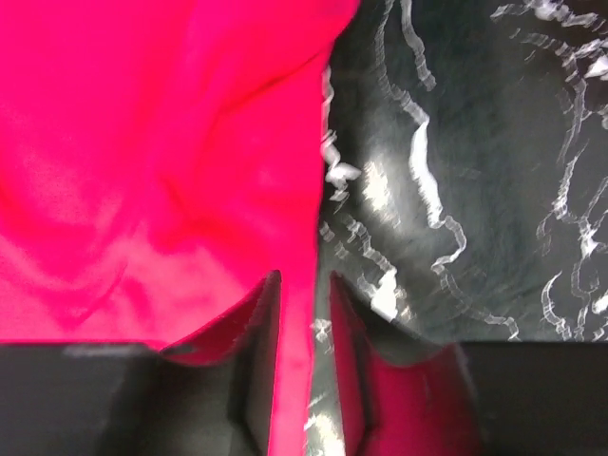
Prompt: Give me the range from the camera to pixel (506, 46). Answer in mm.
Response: 154 mm

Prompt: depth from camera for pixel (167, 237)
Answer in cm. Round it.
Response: 18 cm

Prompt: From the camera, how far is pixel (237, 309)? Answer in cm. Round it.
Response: 10 cm

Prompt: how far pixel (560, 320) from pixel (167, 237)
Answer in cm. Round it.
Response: 21 cm

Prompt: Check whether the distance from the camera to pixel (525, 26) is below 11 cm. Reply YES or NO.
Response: NO

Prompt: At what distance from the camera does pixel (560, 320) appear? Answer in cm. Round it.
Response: 19 cm

